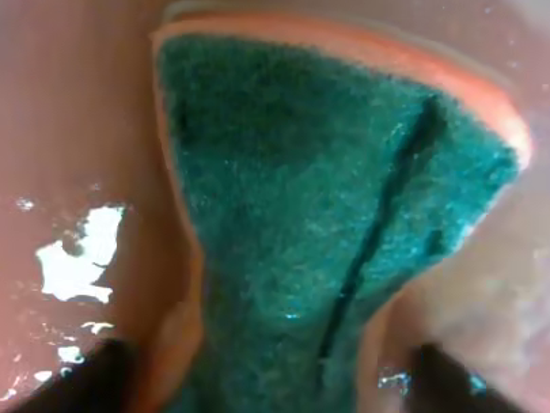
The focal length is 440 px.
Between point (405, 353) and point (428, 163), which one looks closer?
point (428, 163)

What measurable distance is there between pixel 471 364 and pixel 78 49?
98 millimetres

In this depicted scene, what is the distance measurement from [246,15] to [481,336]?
0.078m

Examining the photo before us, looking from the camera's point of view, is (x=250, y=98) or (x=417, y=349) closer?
(x=250, y=98)

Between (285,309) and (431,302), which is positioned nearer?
(285,309)

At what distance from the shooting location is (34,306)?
8.6cm

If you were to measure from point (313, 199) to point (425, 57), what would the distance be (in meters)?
0.030

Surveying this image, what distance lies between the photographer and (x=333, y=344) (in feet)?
0.243

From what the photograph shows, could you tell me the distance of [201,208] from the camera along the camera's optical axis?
0.065 metres

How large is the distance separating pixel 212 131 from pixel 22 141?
1.41 inches

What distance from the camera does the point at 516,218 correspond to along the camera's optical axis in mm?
82

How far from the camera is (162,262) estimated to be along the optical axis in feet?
0.272

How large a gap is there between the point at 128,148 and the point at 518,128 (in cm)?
6.7

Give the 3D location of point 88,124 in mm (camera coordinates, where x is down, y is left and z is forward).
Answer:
(-14, 31, 72)

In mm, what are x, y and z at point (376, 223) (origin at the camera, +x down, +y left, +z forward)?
(2, -15, 64)

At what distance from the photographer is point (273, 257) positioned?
6.6 centimetres

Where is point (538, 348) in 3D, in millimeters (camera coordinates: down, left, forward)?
(30, -56, 95)

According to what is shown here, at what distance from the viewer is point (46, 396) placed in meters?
0.065

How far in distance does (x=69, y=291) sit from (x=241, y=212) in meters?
0.043

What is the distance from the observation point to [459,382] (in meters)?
0.072

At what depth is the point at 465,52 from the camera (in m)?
0.070
